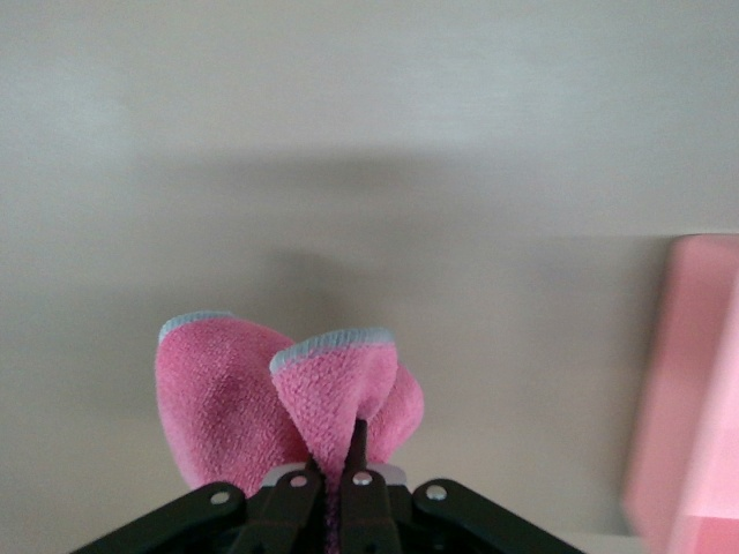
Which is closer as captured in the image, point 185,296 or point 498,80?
point 498,80

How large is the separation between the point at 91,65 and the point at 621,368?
545 millimetres

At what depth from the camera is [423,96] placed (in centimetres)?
36.1

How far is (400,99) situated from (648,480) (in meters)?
0.414

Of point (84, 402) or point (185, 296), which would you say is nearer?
point (185, 296)

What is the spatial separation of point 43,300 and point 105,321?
68 millimetres

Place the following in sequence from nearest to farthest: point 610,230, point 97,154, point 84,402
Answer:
point 610,230
point 97,154
point 84,402

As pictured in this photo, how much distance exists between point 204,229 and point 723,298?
42.2 cm

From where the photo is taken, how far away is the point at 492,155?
370 millimetres

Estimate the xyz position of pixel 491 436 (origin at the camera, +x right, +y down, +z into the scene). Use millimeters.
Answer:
(120, 160, 451)

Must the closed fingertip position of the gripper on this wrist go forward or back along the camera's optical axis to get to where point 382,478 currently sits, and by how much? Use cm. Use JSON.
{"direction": "back", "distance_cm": 4.5}

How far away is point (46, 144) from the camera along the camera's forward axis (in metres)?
0.406

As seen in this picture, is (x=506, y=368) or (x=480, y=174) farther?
(x=506, y=368)

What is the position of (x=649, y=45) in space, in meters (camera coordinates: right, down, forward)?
(0.209, -0.176, 0.334)

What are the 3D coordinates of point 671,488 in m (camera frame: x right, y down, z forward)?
(0.251, 0.177, 0.372)

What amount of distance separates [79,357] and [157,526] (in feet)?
1.511

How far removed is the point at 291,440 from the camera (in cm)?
16.0

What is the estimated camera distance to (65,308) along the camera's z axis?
1.498 feet

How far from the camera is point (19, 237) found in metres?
0.437

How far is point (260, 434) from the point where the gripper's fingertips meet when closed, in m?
0.030

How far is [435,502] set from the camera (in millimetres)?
106

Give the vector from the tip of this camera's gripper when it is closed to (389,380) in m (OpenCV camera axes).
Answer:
(0.017, -0.021, 0.009)

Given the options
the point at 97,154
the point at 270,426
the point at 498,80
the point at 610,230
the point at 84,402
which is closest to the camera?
the point at 270,426

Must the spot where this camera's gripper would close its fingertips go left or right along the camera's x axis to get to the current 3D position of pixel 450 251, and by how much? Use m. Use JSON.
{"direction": "right", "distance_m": 0.081}

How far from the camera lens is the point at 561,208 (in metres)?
0.377

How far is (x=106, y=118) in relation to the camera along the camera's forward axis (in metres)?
0.393
